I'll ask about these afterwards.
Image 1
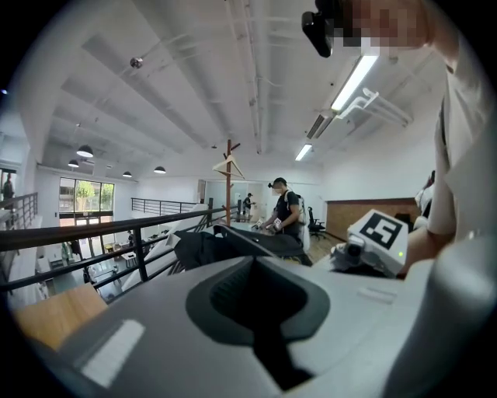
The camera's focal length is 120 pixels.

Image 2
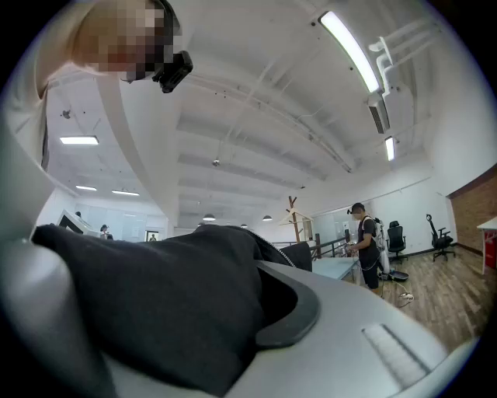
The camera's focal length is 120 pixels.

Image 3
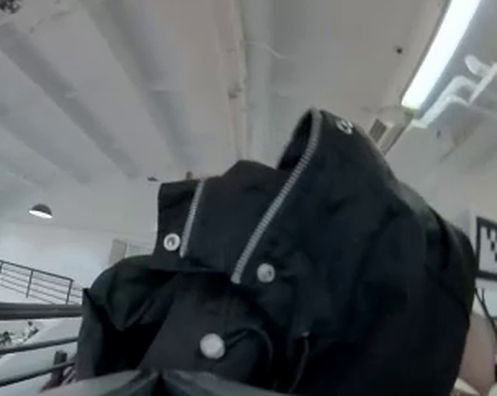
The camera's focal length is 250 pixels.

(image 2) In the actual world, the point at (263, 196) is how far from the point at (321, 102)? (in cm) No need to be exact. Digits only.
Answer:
494
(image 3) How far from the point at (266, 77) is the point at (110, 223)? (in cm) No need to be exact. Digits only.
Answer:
469
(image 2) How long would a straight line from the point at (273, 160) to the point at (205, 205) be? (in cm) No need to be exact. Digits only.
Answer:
471
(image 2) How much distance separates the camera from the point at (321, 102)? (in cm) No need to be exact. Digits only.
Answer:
163
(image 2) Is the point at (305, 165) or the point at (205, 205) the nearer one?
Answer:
point at (305, 165)
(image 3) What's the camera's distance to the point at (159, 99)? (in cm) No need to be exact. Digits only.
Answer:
326
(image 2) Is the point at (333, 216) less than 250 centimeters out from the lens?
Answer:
No.
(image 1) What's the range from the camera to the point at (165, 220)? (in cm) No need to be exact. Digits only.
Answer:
105
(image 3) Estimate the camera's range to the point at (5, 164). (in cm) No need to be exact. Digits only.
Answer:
397
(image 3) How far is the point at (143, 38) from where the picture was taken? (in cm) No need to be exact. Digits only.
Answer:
236
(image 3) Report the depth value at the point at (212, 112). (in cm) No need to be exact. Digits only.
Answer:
352
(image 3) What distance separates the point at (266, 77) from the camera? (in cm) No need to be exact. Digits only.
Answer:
272
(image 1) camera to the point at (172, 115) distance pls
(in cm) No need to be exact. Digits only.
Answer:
280
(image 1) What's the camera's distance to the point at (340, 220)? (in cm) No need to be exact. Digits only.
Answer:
368
